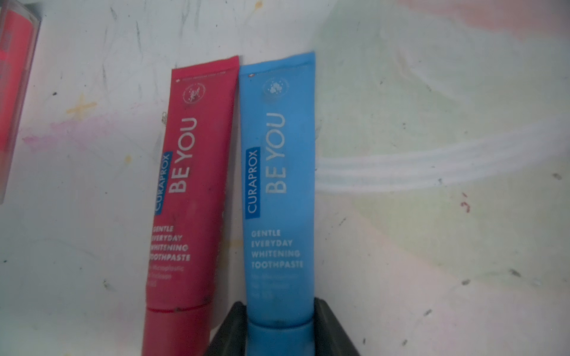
Input: Splitting the image down the middle, would the right piece hold less or more of the red toothpaste tube at 191,190 than the left piece?
Output: Less
Input: In the picture, if the blue toothpaste tube at 277,190 slid a little to the right, would the sideways gap between the blue toothpaste tube at 277,190 and the red toothpaste tube at 191,190 widen?
Output: Yes
